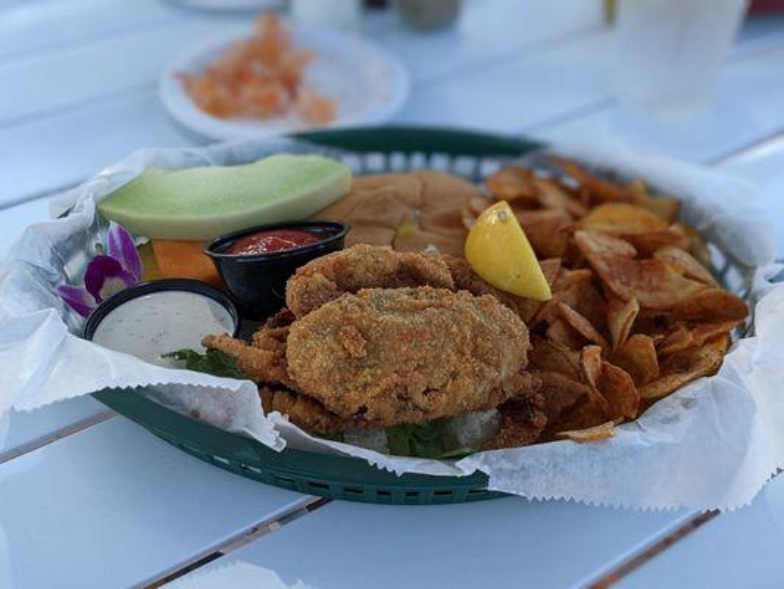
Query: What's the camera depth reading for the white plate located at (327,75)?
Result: 95.6 centimeters
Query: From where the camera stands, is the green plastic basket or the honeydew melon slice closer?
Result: the green plastic basket
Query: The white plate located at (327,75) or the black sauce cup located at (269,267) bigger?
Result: the white plate
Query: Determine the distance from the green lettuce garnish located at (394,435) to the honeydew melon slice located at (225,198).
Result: 16.9 centimeters
